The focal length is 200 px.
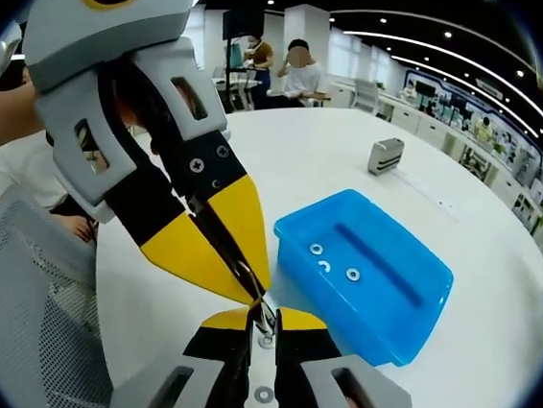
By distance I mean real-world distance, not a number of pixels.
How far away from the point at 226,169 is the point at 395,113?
2615 millimetres

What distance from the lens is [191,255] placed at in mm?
67

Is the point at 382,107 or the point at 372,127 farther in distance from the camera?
the point at 382,107

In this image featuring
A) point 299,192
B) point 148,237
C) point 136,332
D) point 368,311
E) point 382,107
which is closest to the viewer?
point 148,237

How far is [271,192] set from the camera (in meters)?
0.316

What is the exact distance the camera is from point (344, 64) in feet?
11.783

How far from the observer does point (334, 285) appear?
150mm

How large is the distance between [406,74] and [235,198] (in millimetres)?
6452

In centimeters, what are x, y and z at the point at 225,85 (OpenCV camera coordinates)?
(-41.6, -111.3, 164.2)

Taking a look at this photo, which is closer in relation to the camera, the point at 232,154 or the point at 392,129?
the point at 232,154

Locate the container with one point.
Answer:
(404, 343)

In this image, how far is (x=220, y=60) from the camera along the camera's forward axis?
3.057 metres

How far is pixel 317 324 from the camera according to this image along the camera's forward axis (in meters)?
0.082

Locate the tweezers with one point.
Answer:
[265,318]

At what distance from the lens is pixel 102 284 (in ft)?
0.531

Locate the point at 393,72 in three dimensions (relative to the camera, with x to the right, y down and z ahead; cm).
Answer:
(333.3, -354.0, 386.7)

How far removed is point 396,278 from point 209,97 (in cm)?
25.1

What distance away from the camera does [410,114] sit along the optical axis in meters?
1.777

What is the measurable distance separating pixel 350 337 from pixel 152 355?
18.0 centimetres
